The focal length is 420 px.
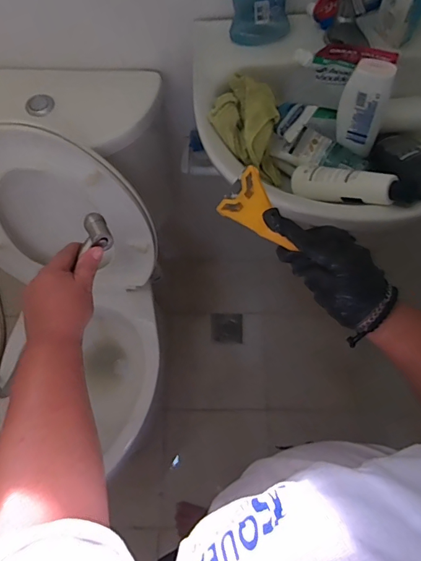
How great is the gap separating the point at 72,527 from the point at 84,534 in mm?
10

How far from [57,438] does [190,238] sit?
0.99 metres

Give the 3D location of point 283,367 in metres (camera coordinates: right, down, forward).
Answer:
(0.233, 0.274, 1.328)

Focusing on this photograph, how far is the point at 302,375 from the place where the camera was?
1.31 meters

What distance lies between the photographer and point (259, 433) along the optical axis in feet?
4.02

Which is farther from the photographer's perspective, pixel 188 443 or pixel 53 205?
pixel 188 443

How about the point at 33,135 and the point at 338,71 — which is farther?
the point at 33,135

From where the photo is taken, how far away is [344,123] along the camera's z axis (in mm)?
610

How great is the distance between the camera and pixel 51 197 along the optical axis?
2.449 ft

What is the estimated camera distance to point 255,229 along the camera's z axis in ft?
1.40

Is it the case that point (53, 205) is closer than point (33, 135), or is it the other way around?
point (33, 135)

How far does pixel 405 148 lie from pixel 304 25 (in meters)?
0.27

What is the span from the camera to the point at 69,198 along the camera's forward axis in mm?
750

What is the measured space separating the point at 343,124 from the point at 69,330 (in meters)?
0.48

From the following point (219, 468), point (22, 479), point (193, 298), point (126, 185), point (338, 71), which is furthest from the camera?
point (193, 298)

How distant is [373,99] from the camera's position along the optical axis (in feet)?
1.82

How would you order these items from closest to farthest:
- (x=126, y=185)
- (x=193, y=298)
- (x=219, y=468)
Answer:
1. (x=126, y=185)
2. (x=219, y=468)
3. (x=193, y=298)

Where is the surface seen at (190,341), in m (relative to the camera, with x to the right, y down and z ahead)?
(-0.066, 0.204, 1.413)

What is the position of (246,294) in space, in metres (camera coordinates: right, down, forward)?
(0.115, 0.044, 1.322)

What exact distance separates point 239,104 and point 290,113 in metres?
0.08

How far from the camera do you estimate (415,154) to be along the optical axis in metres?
0.55

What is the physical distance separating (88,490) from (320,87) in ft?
1.93

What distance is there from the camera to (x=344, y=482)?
0.27 meters
